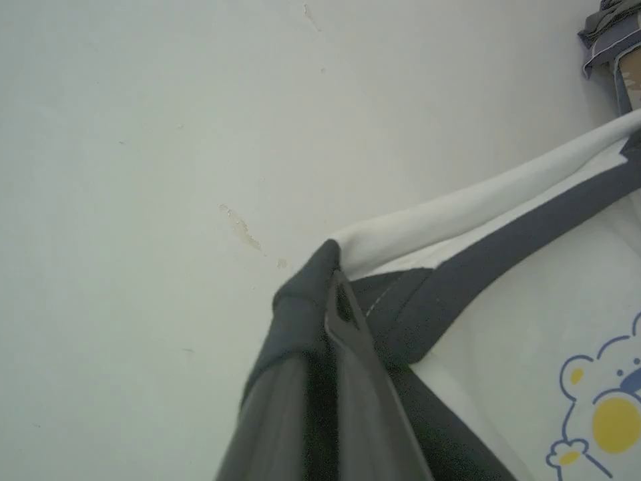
Input: How far back from the lens is the surface at <258, 172>, in millimeters? Tell me briefly.
Output: The camera is 487 millimetres from the surface at <258, 172>.
Input: Let me know the depth of the surface at <101, 277>. In millimeters, please. Tell me briefly.
Output: 421 millimetres, roughly.
Input: I'd like the distance from the camera to the surface at <95, 279>. In millimeters, please. Tell me briefly.
Output: It's 419 millimetres away.
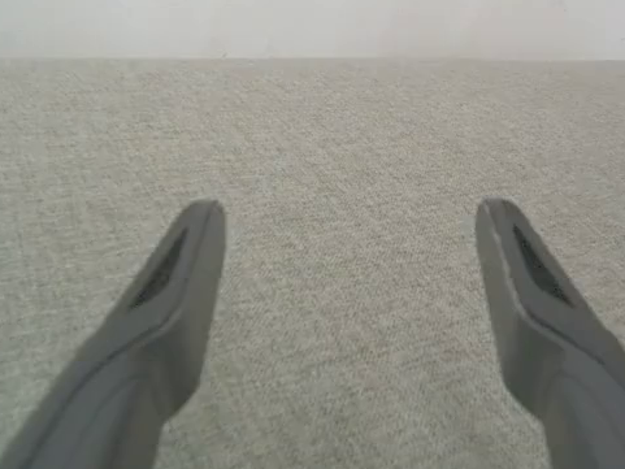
Input: How far back from the lens is the surface at <25, 248>, in millimeters? Tell me briefly.
Output: The camera is 175 millimetres from the surface at <25, 248>.
Input: Let me know the depth of the surface at <20, 247>. In millimeters, please. Tell me briefly.
Output: 175 millimetres, roughly.
Input: I'd like the distance from the camera to the surface at <74, 187>. In millimeters, please. Tell me briefly.
Output: It's 199 millimetres away.
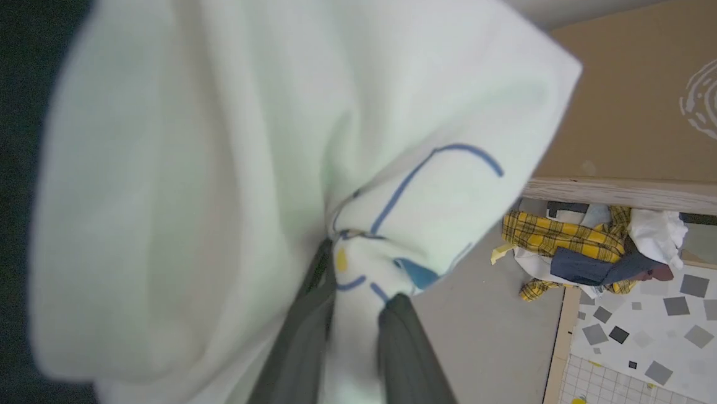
Input: How far back from the lens is the surface at <625, 99>, in millimeters? Tell me briefly.
Output: The camera is 397 millimetres from the surface at <625, 99>.
Input: Let me know the depth of the surface at <596, 53>. In millimeters, please. Tell me briefly.
Output: 412 millimetres, roughly.
Input: I'd like the distance from the camera to the surface at <576, 124>. In millimeters, please. Tell me briefly.
Output: It's 437 millimetres away.
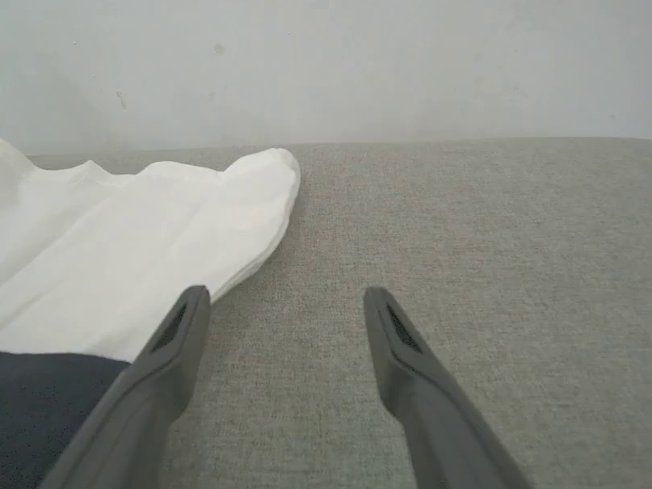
Input: How far back from the lens is the pale wall at pixel <338, 38>, in millimeters? Tell me briefly.
Output: The camera is 405 millimetres from the pale wall at pixel <338, 38>.
Input: Let me know the depth of the surface at <280, 70>. In millimeters, please. Tell me briefly.
Output: 426 millimetres, roughly.
Input: I'd like the distance from the camera to the white cloth at pixel <56, 247>. In millimeters, please. Tell me briefly.
Output: It's 201 millimetres away.
